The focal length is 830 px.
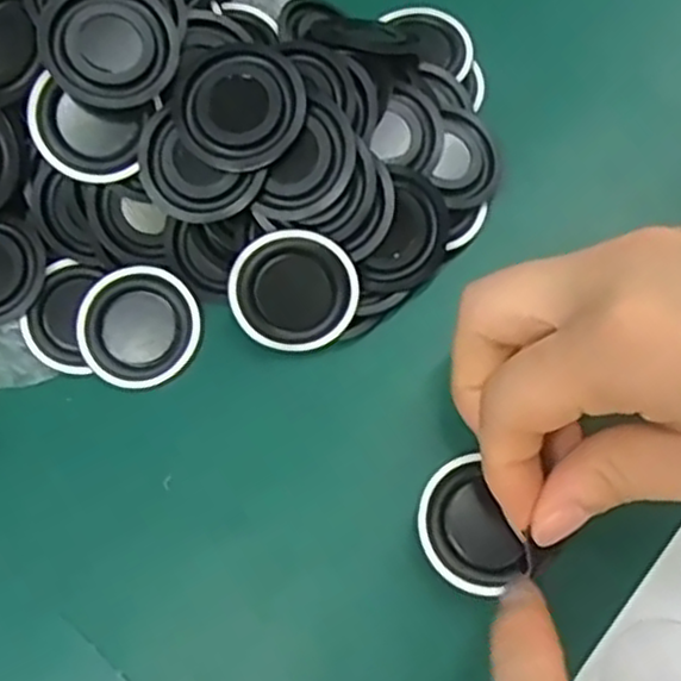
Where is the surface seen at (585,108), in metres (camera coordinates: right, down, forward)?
(0.085, -0.080, 0.289)

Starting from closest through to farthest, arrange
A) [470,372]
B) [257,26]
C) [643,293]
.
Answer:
[643,293]
[470,372]
[257,26]

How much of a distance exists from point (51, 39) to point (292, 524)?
0.159 m

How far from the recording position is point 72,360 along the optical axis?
0.871 ft

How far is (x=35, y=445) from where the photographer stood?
26.2 cm

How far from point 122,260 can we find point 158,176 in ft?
0.112

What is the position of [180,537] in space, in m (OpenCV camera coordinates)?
(-0.049, 0.060, 0.254)

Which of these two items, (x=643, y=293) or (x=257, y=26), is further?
(x=257, y=26)

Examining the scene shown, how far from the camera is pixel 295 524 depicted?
0.256 meters

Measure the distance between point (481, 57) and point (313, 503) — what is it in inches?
6.53

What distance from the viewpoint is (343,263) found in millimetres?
253

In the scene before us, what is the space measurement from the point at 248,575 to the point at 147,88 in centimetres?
14.9

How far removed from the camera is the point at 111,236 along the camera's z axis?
263 millimetres

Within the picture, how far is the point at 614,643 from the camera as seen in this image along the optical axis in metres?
0.237

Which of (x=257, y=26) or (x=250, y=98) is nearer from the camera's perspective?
(x=250, y=98)

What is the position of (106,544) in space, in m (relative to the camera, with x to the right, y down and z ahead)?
(-0.071, 0.062, 0.254)

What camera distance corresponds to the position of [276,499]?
259 mm

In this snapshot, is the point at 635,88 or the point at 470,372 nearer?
the point at 470,372

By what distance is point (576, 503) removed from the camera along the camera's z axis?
0.218m

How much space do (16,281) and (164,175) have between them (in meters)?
0.064

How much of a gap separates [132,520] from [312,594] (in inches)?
2.34

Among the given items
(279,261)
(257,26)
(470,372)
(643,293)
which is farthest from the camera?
(257,26)

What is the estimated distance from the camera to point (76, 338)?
266mm
